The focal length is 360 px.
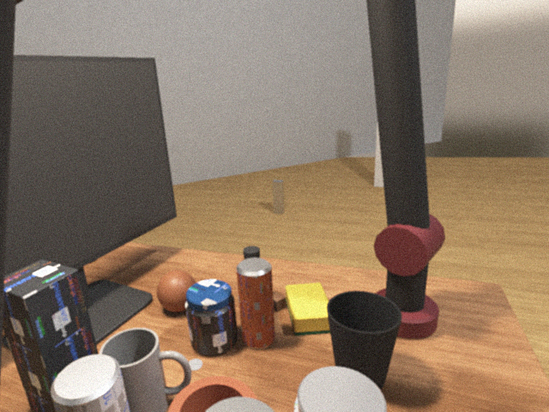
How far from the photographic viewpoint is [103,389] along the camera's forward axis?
0.335 metres

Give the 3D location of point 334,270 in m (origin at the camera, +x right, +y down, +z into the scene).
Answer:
(0.124, 0.137, 0.782)

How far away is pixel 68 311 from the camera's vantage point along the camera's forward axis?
0.410m

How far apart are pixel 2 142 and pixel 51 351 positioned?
318 millimetres

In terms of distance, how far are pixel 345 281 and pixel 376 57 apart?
1.391ft

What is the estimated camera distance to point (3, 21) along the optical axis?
0.533 feet

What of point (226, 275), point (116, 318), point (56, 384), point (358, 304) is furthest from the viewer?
point (226, 275)

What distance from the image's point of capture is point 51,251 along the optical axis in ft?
1.840

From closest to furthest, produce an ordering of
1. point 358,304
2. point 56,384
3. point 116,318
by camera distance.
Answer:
point 56,384, point 358,304, point 116,318

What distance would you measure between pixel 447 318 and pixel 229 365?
36.6 cm

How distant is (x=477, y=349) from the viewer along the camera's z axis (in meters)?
0.555

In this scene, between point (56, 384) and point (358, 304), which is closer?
point (56, 384)

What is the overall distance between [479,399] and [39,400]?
550 mm

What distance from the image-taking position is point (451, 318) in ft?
2.053

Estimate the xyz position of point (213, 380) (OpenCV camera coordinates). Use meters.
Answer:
(-0.076, 0.214, 0.438)

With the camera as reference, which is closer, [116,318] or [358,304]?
[358,304]

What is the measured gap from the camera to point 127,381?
0.402 m

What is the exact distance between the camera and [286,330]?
1.971 feet

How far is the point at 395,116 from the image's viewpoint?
0.505m

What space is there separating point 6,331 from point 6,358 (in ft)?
0.635

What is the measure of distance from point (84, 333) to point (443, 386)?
0.465m

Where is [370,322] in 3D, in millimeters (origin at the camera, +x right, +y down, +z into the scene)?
(131, 162, 520)
